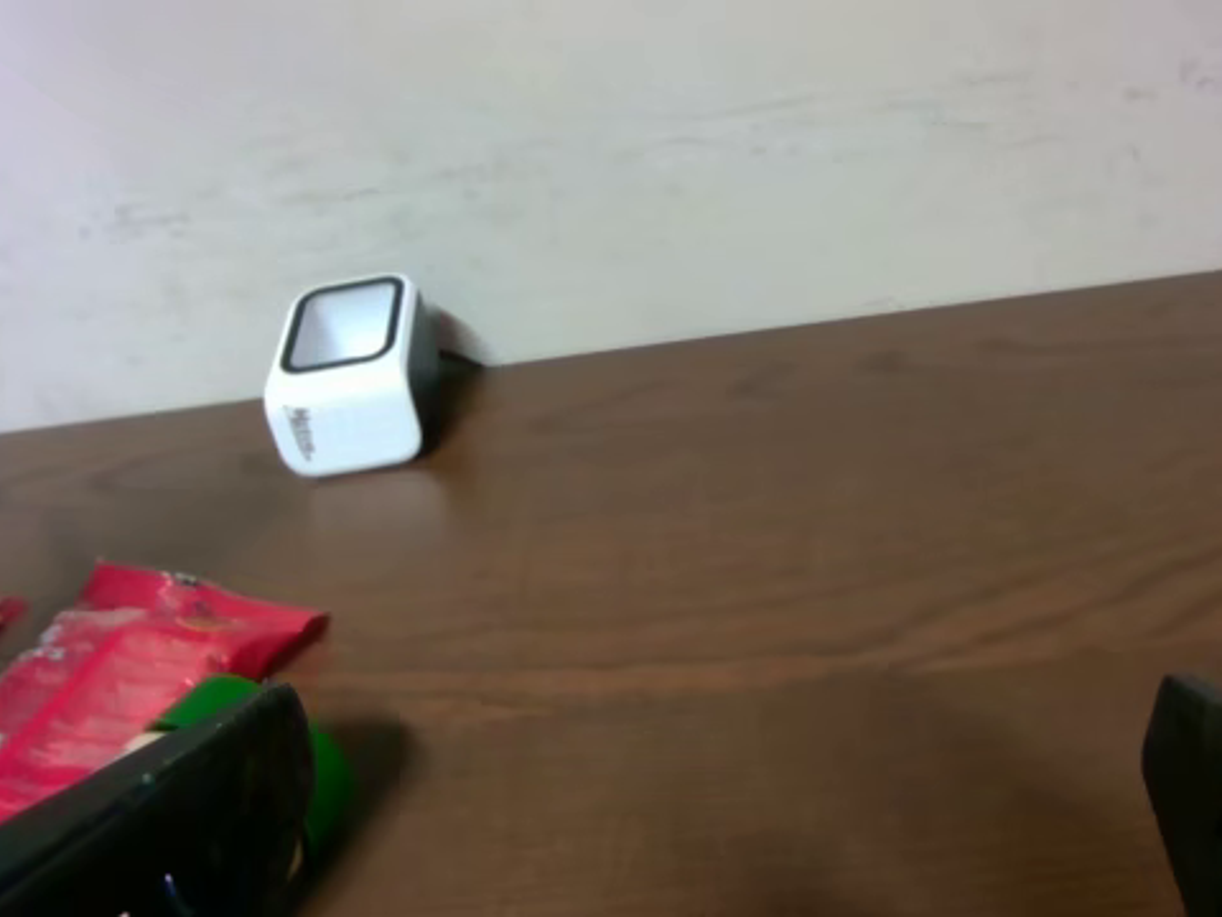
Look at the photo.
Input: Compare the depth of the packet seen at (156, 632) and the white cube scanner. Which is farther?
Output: In terms of distance to the camera, between the packet seen at (156, 632) and the white cube scanner the larger belongs to the white cube scanner.
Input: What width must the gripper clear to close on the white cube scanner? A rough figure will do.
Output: Measured across, the white cube scanner comes to 10 cm.
